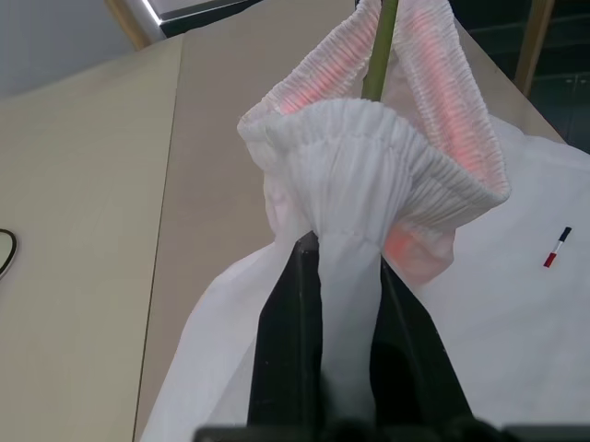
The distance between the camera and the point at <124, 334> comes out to 11.8 inches.
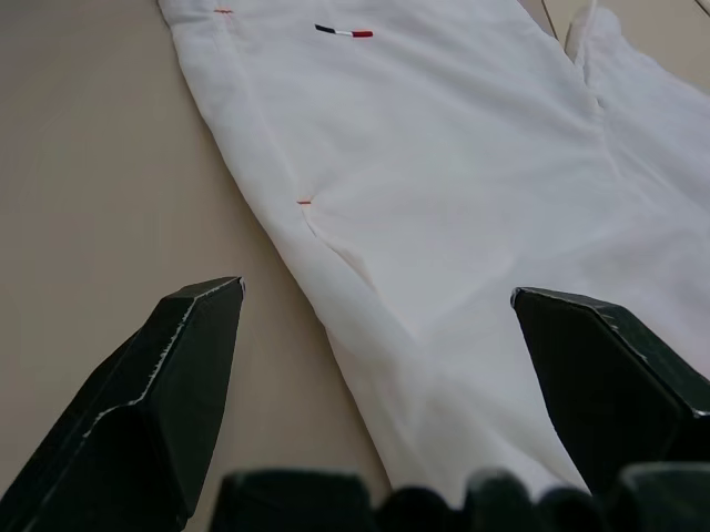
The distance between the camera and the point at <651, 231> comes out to 10.7 inches.
